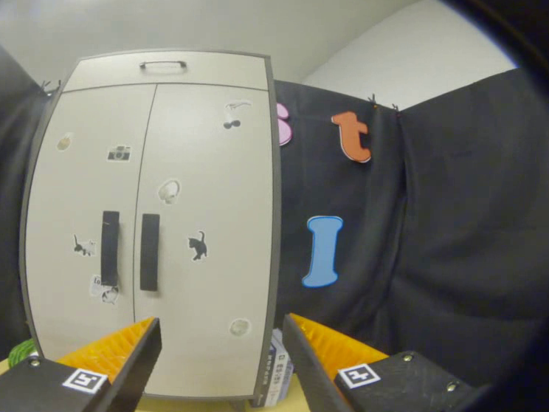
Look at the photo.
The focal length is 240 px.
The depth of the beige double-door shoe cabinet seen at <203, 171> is 42 centimeters.
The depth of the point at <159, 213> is 39 centimeters.
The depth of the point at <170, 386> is 34 centimeters.
